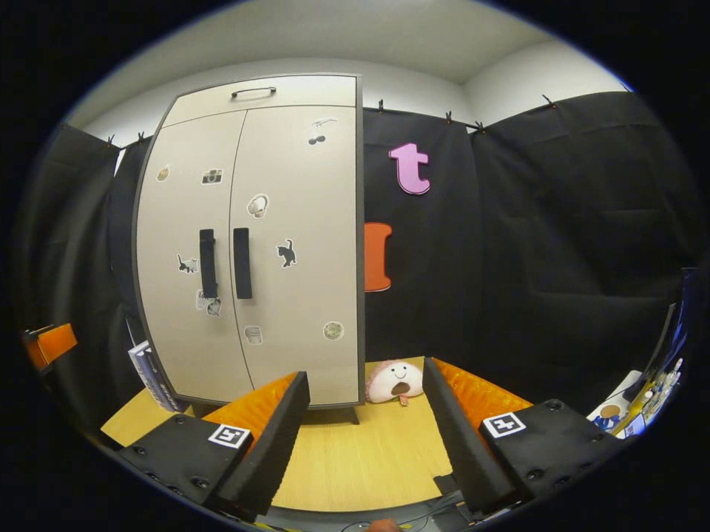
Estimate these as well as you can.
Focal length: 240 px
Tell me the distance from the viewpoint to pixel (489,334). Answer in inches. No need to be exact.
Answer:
39 in
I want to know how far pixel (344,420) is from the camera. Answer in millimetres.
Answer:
595 mm
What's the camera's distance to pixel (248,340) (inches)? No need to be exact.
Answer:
18 in
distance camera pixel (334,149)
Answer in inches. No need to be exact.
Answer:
18 in
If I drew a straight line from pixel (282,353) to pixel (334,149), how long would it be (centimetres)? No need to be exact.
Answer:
52 cm
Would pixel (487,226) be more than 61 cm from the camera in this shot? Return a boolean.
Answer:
true
